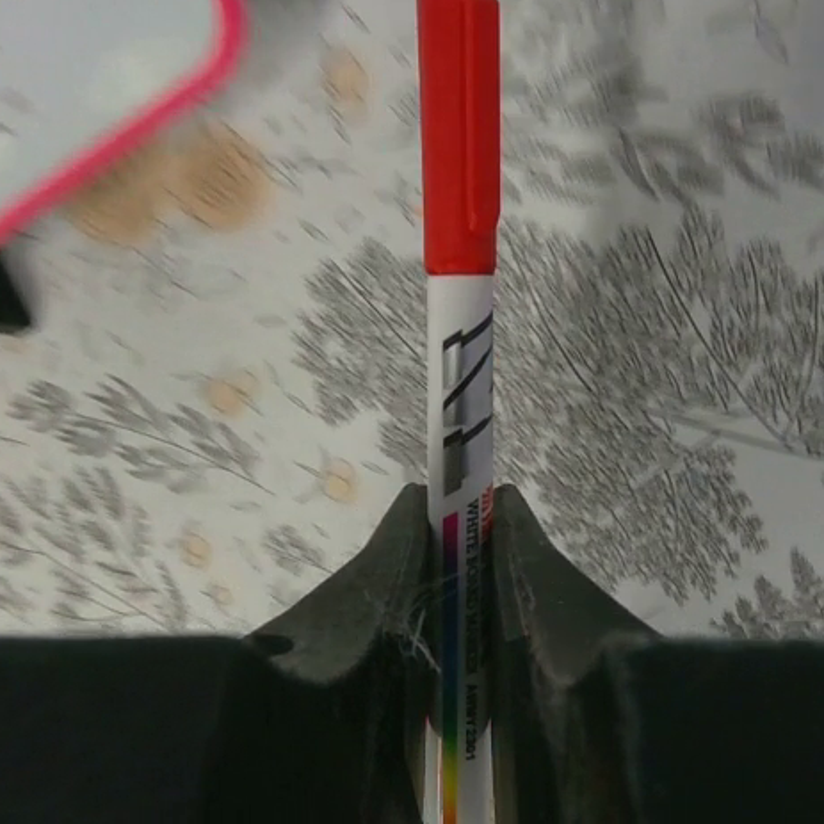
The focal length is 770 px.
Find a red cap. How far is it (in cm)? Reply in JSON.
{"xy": [454, 15], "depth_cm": 10.4}
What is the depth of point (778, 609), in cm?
20.9
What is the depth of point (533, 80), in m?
0.189
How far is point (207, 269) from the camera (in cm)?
23.7
